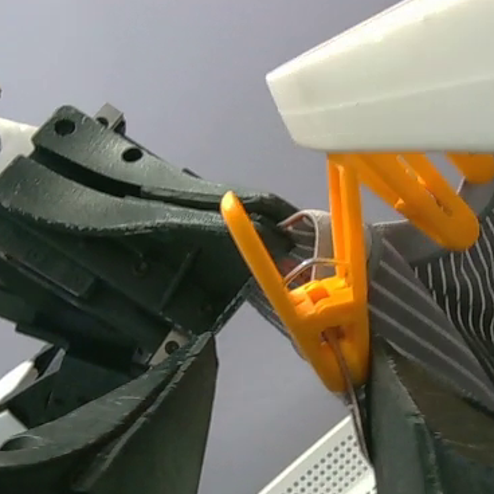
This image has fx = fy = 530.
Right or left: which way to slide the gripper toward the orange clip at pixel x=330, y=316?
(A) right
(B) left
A
